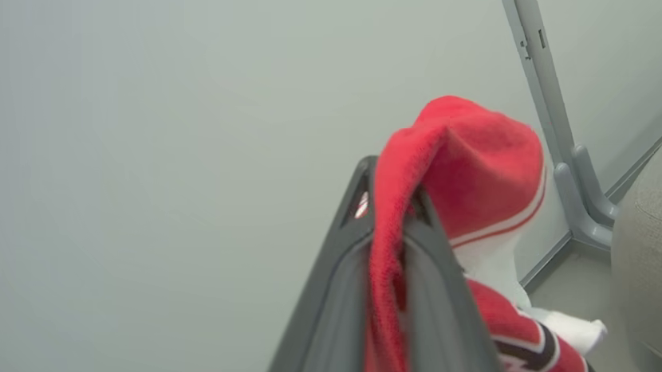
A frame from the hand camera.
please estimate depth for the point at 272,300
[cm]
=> 56.9
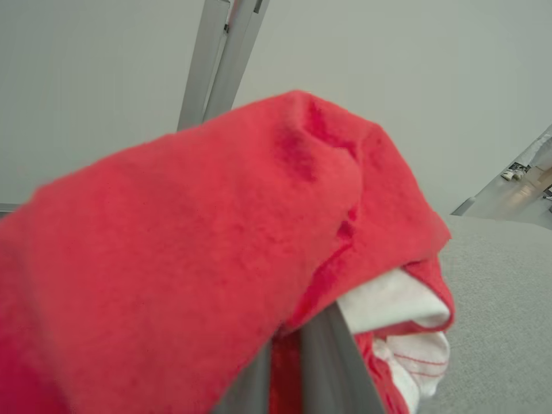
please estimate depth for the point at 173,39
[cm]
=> 37.5
